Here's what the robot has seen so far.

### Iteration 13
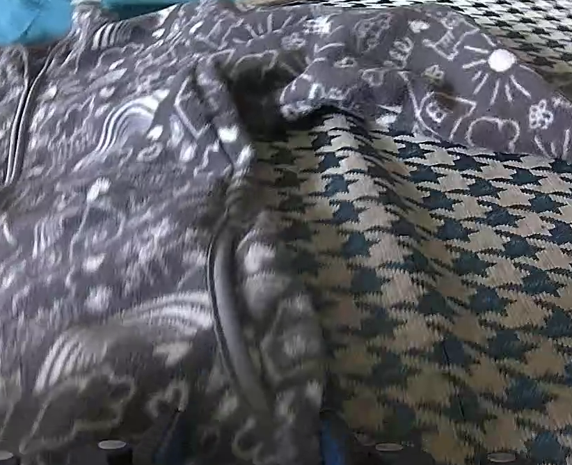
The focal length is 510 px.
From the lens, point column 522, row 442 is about 14.5cm away.
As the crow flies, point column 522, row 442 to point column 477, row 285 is 6.7cm.

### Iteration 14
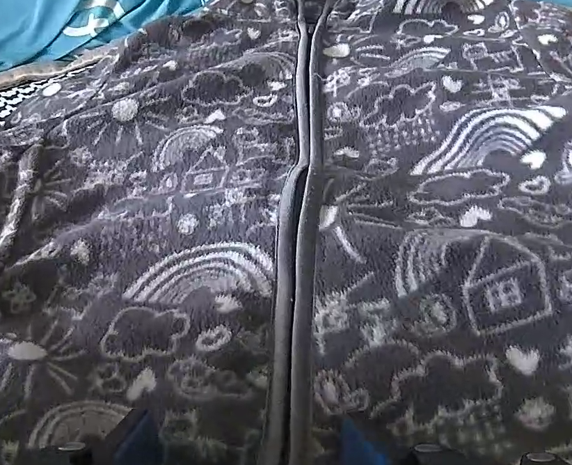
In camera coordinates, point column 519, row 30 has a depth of 29.6cm.
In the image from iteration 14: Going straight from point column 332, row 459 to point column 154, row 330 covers 8.5cm.
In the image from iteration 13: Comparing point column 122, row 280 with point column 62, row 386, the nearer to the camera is point column 62, row 386.

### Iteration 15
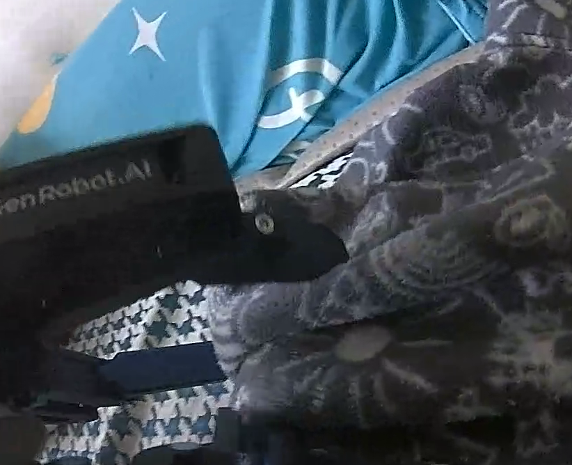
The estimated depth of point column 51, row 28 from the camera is 45.6cm.
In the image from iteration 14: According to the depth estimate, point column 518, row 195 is 20.3cm from the camera.
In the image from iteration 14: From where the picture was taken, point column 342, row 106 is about 27.9cm away.

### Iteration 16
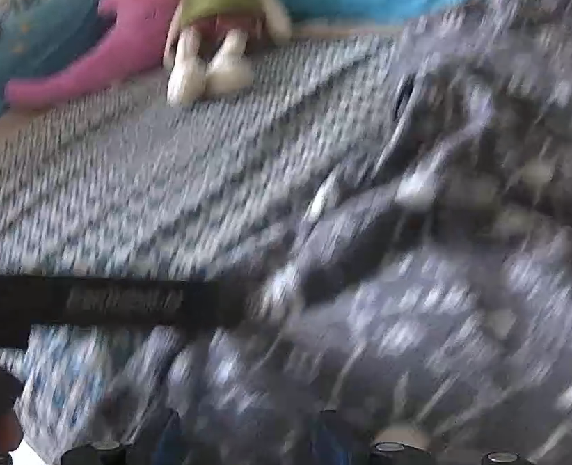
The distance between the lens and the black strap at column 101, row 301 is 15.8cm.

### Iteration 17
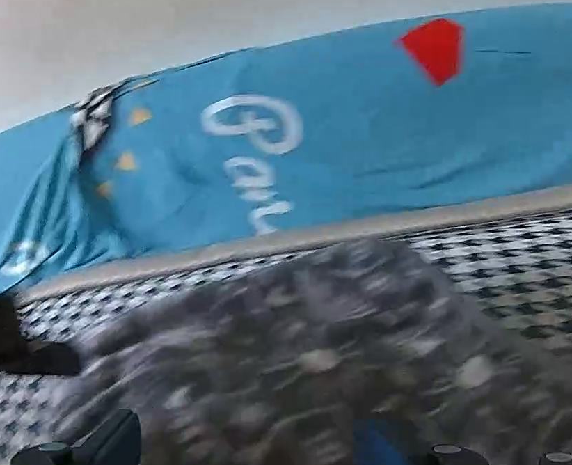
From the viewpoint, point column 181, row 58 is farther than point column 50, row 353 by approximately 34.8cm.
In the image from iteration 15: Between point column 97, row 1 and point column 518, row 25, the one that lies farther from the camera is point column 97, row 1.
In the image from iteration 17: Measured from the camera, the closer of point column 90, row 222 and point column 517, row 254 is point column 517, row 254.
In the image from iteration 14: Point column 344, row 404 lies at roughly 15.1cm from the camera.
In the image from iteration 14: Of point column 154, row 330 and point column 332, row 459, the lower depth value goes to point column 332, row 459.
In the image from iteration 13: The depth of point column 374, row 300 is 19.3cm.
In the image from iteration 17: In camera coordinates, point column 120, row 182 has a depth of 47.4cm.
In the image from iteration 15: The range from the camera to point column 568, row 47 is 17.7cm.
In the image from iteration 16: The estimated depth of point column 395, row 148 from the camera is 28.0cm.
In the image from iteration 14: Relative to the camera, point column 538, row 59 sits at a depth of 27.1cm.
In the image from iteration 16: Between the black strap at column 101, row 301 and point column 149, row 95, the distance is 50.9cm.
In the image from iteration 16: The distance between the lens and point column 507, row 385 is 16.7cm.
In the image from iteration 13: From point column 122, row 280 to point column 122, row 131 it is 13.3cm.
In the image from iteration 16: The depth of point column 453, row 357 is 18.3cm.
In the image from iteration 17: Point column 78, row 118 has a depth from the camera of 47.6cm.
